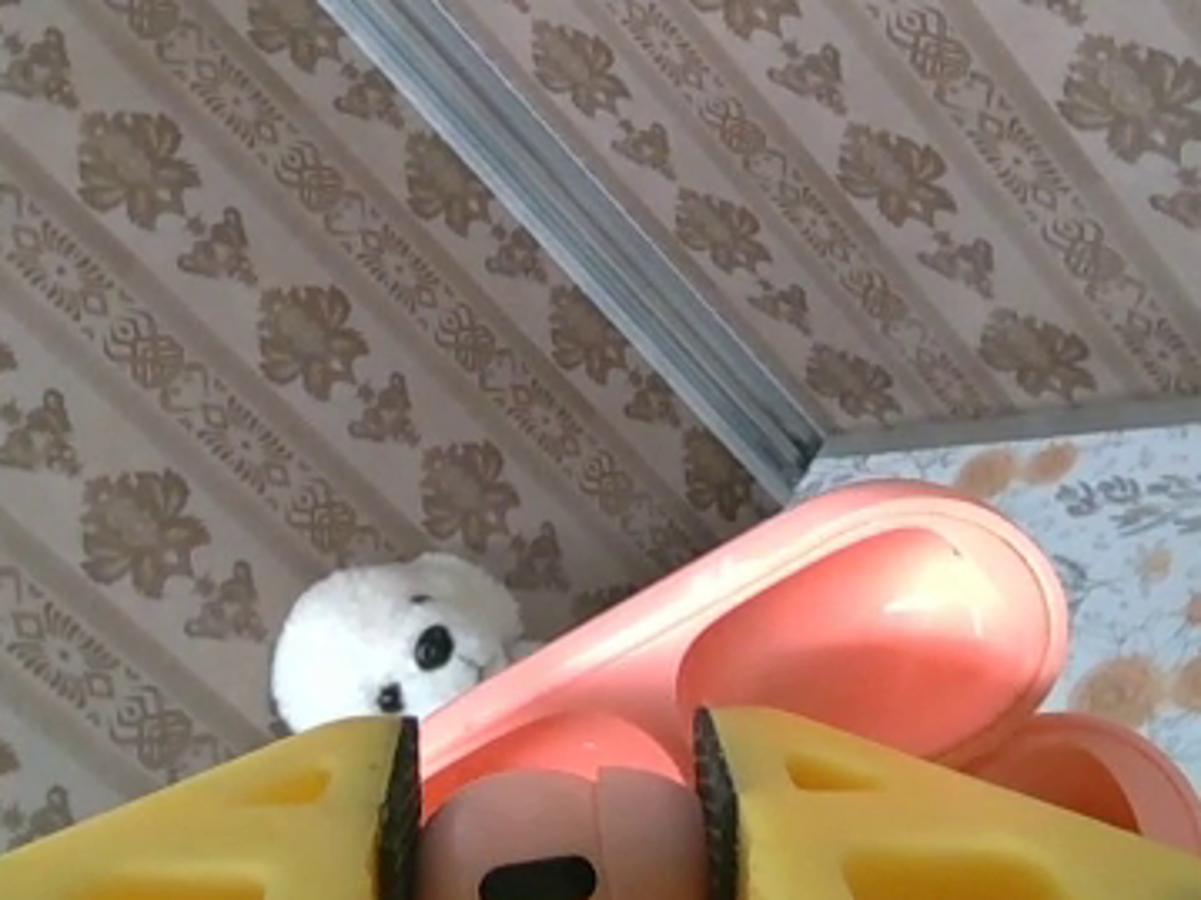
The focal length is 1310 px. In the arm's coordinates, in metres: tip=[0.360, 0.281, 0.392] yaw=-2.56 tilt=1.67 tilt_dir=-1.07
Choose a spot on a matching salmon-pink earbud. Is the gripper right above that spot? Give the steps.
Matching salmon-pink earbud: pixel (523, 884)
Going straight down, the gripper lands at: (558, 777)
Gap right in the image ≈ -0.002 m
Gap up in the image ≈ -0.011 m
Image right, in the arm's axes = (cos(yaw), sin(yaw)) = (cos(-2.56), sin(-2.56)) = (-0.836, -0.549)
Image up, in the arm's axes = (-sin(yaw), cos(yaw)) = (0.549, -0.836)
Move = gap right × image right + gap up × image up = -0.002 × (-0.836, -0.549) + (-0.011) × (0.549, -0.836) = (-0.004, 0.010) m
New position = tip + move = (0.360, 0.281) + (-0.004, 0.010) = (0.356, 0.291) m
Distance to move = √((-0.004)² + 0.010²) = 0.011 m
Lined up (within 0.02 m)? 0.011 < 0.02, so yes
